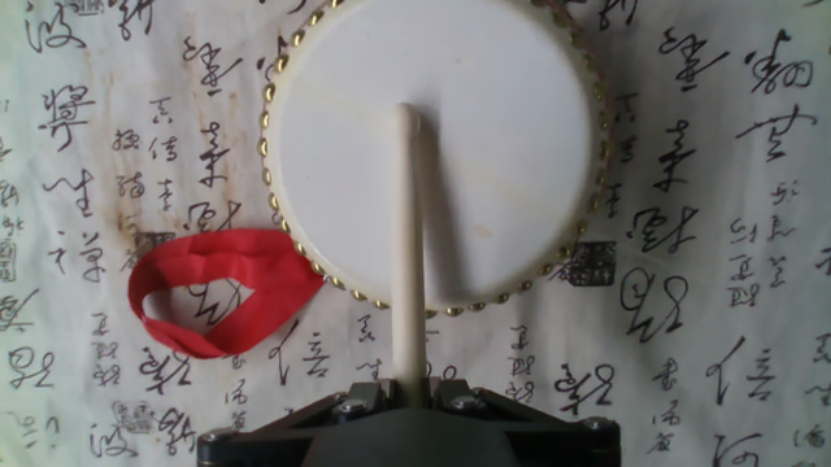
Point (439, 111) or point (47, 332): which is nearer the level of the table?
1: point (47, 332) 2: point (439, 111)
1
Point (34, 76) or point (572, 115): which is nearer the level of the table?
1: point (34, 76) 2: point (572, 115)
1
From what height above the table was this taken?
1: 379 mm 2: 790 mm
1
